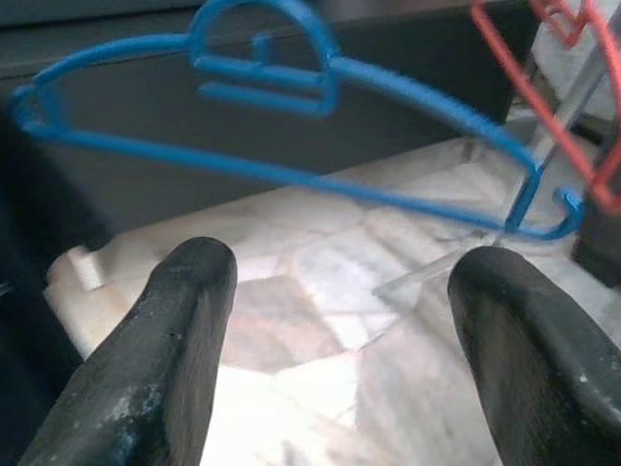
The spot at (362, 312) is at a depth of 103.9 cm.
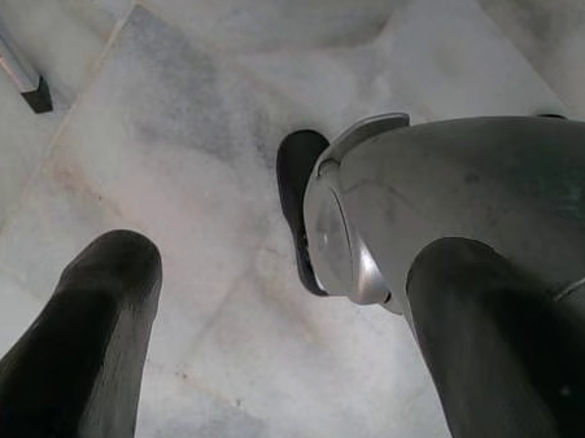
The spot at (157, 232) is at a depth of 59.2 cm.
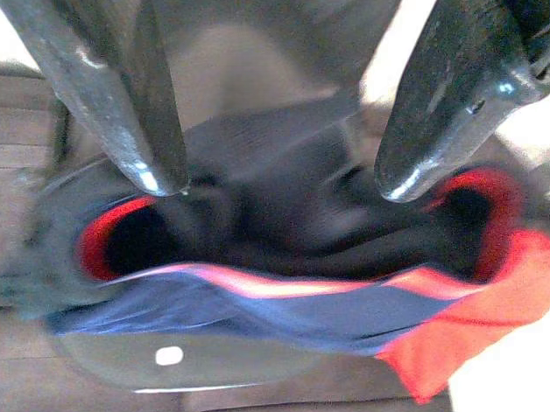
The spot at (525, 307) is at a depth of 75.3 cm.
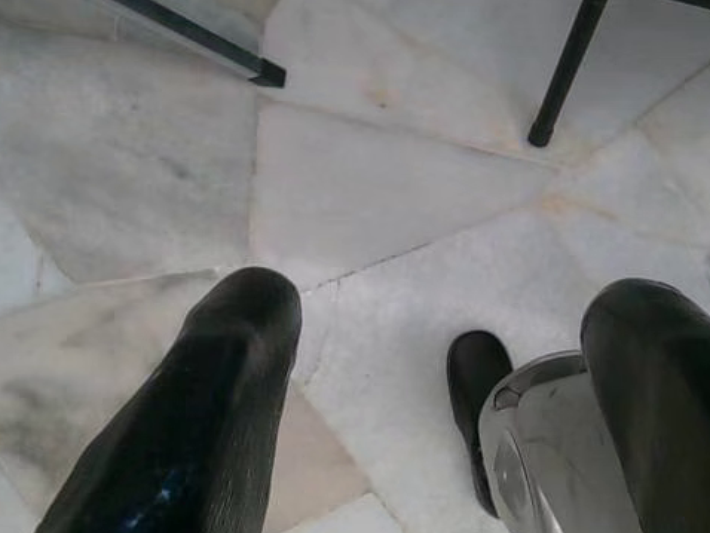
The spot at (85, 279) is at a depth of 66.7 cm.
